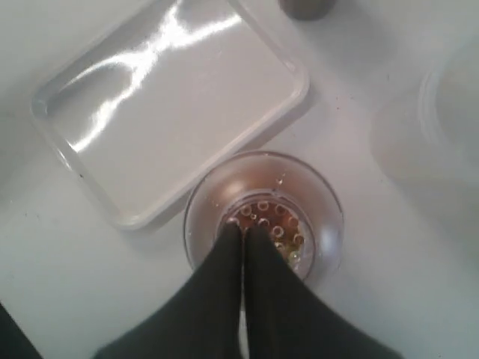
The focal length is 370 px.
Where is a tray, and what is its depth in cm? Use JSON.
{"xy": [173, 105], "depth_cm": 36.5}
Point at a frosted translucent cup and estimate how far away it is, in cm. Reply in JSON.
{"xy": [449, 120], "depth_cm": 35.1}
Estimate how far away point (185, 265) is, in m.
0.351
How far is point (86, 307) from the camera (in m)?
0.352
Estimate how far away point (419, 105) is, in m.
0.354
